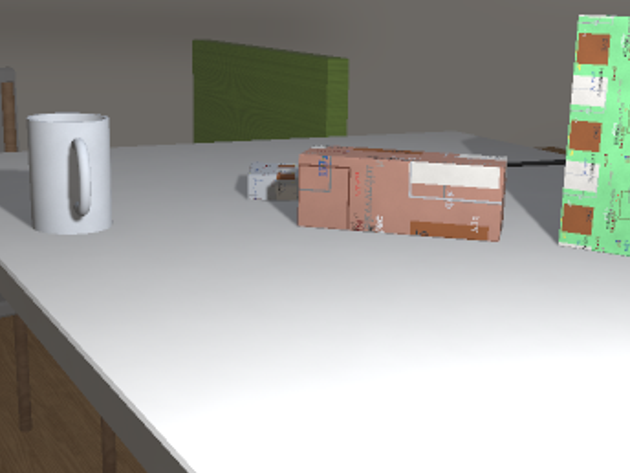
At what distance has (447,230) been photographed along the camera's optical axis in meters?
0.901

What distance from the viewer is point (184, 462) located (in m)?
0.460

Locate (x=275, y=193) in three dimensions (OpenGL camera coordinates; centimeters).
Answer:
(-4.2, 4.6, -105.0)

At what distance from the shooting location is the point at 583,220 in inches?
34.14

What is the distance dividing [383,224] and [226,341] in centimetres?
32.9

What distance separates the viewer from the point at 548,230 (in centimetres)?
94.7

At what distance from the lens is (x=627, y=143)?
0.833 metres

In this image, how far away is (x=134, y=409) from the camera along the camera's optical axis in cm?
51.9

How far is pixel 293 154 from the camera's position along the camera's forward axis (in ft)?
4.468

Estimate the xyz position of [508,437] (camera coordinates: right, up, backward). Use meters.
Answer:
(0.099, -0.103, -0.489)

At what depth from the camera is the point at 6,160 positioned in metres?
1.253

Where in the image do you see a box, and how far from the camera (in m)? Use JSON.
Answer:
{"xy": [401, 191], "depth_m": 0.903}

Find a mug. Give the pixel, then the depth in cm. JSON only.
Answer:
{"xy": [70, 173], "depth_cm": 87.1}
